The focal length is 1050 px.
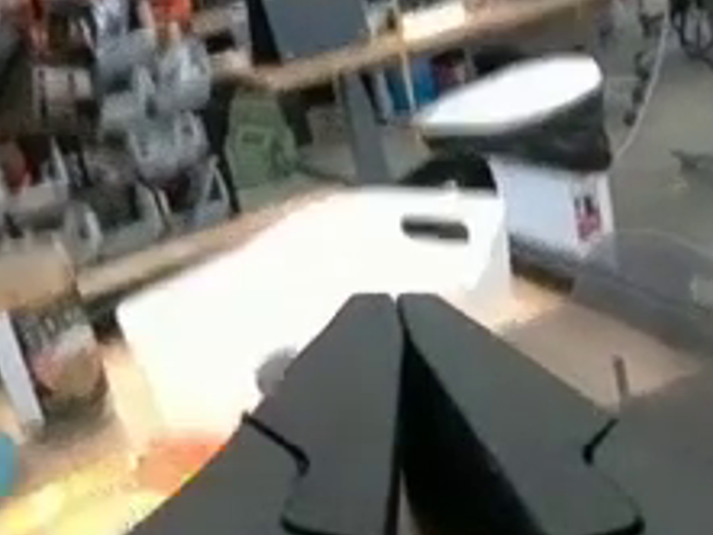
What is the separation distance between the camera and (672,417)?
361 millimetres

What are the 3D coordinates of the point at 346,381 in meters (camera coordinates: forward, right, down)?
(0.083, -0.001, 0.009)

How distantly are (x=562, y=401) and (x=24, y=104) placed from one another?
1.749 ft

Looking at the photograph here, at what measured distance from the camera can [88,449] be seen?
603 mm

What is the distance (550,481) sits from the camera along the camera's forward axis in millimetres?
68

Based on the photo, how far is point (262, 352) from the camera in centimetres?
47.2

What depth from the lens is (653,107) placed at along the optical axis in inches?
165.02

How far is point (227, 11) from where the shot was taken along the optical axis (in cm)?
266.0

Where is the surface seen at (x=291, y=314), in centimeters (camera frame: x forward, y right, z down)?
(63.6, -4.0, 2.7)

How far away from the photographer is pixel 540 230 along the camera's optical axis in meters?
2.353

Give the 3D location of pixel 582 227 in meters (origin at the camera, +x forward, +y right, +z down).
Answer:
(2.401, 0.504, -0.096)

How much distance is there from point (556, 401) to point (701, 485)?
0.014m

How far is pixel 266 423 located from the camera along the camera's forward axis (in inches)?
2.98

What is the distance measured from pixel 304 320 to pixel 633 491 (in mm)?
578

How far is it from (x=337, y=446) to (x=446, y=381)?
16mm

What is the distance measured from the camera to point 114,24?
2298mm
